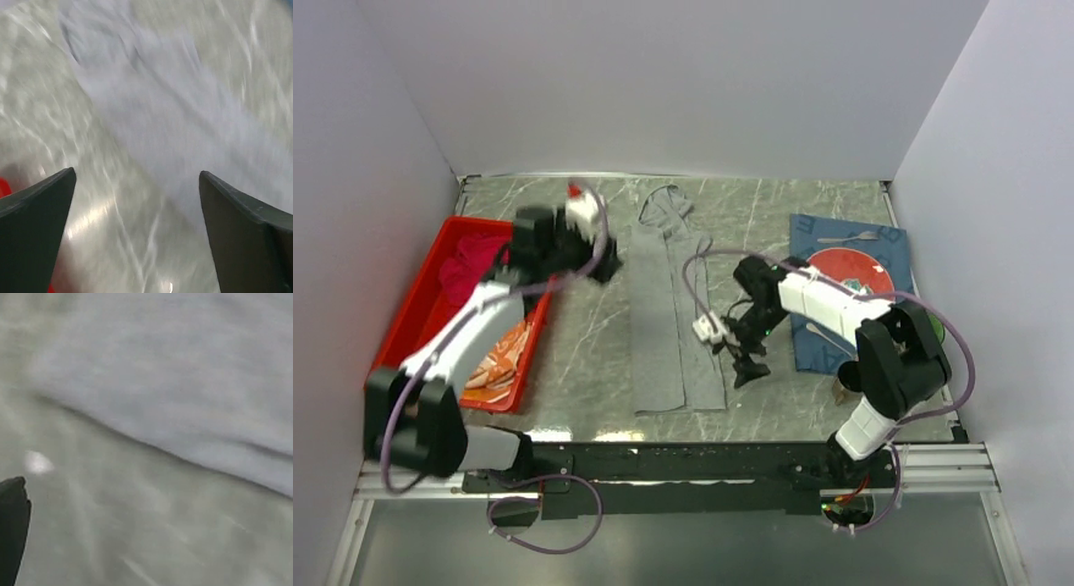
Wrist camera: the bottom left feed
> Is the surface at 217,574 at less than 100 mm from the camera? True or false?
false
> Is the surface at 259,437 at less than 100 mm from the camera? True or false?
false
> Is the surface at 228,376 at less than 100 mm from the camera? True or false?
false
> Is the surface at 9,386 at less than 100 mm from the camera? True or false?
false
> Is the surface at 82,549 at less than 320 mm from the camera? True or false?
true
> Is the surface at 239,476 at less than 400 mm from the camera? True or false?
true
